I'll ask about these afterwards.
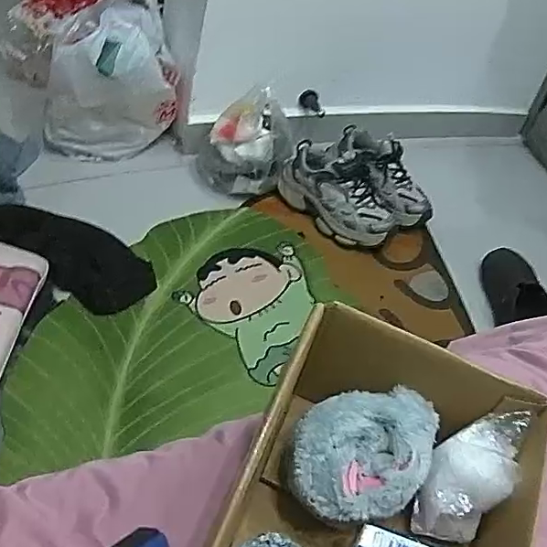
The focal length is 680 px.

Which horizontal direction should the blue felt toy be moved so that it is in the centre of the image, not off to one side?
Left

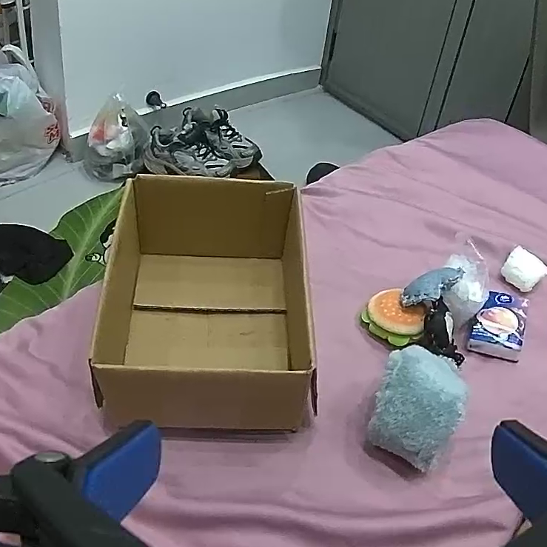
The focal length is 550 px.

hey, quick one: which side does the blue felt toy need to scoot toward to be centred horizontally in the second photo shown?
Left

